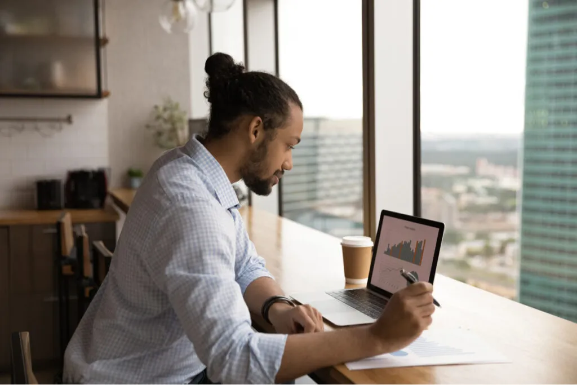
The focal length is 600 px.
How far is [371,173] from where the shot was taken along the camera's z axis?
2422 mm

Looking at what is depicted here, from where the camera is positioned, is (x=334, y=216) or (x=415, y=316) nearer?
(x=415, y=316)

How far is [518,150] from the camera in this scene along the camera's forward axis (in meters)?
2.66

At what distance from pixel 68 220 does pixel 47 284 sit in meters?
0.91

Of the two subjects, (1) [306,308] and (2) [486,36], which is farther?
(2) [486,36]

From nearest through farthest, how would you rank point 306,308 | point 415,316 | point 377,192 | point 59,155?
1. point 415,316
2. point 306,308
3. point 377,192
4. point 59,155

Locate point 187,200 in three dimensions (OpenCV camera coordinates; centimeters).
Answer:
(-19, 2, 113)

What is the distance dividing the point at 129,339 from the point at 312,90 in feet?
9.14

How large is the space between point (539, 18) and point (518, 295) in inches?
49.4

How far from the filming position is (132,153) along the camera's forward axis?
15.4 ft

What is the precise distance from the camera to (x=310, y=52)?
3836 mm

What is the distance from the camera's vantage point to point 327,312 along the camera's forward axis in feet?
4.76

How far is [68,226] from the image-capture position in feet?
9.93

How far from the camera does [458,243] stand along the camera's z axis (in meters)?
2.67

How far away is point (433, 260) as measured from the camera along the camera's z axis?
141 cm

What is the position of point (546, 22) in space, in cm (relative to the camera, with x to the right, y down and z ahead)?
(108, -71, 249)

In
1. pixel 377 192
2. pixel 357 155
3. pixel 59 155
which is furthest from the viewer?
pixel 59 155

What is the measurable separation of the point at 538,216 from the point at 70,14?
326 centimetres

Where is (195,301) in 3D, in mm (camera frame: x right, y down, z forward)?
(-161, 188, 1030)

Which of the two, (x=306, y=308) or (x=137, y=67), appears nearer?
(x=306, y=308)

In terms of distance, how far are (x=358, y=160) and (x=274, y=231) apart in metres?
0.77

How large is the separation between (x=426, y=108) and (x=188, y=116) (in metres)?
2.72

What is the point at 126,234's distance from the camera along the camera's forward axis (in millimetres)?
1237
